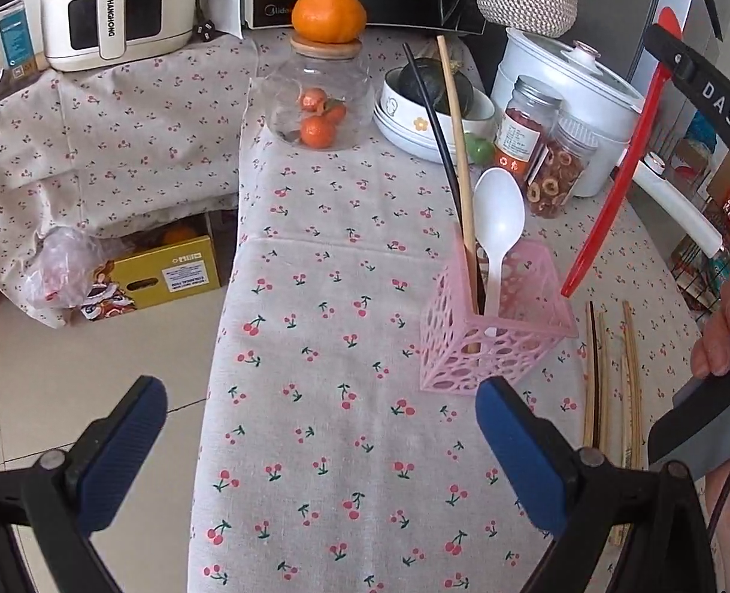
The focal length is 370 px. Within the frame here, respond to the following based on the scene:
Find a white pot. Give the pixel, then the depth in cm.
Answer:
(569,78), 32.2 cm

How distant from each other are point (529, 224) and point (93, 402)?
2.240 ft

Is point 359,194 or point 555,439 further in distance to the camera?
point 359,194

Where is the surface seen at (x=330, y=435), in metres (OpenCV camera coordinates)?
(-0.021, 0.092, 0.230)

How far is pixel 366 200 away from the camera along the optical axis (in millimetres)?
366

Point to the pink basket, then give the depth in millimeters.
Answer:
[497,342], 206 millimeters

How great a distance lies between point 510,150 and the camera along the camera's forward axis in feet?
1.215

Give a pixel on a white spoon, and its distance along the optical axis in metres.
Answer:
(497, 215), 0.211 metres

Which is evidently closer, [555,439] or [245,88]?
[555,439]

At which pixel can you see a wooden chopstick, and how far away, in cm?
(460,144), 19.0 cm

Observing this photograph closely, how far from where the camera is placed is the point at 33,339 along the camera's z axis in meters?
0.478

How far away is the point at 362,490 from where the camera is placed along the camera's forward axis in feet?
0.693

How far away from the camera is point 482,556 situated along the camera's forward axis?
0.630 ft

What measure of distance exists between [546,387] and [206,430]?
26.6 cm

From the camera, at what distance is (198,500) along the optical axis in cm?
19.0

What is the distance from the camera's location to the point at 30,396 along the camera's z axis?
423 millimetres

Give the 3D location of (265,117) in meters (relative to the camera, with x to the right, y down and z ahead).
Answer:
(-0.117, -0.218, 0.400)

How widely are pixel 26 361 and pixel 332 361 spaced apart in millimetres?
623

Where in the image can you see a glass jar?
(314,102)

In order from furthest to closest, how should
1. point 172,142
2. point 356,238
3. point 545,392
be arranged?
point 172,142 → point 356,238 → point 545,392

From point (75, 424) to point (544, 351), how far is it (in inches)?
24.99

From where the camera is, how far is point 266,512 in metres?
0.191

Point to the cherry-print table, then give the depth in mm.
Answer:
[336, 438], 229 mm
